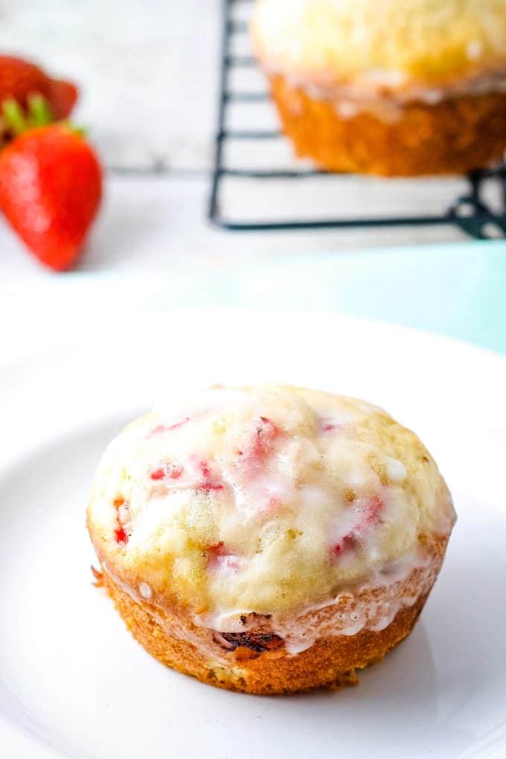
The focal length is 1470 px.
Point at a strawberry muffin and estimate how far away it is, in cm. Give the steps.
Position in the image: (269, 534)
Opposite edges: (90, 531), (445, 540)
Size in the image = √((445 - 90)² + (540 - 531)²) = 355 px
Physical size ≈ 7.1 cm
Distance from the camera = focal length × physical size / size in the image = 1470 × 7.1 / 355 = 29.4 cm
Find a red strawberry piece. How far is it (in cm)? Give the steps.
Position in the image: (360, 526)
Opposite edges: (334, 558), (381, 498)
Size in the image = √((381 - 334)² + (558 - 498)²) = 76 px
Physical size ≈ 1.5 cm
Distance from the camera = focal length × physical size / size in the image = 1470 × 1.5 / 76 = 29.0 cm
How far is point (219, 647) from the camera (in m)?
0.291
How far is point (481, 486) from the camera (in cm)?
34.8
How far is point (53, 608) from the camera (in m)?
0.320
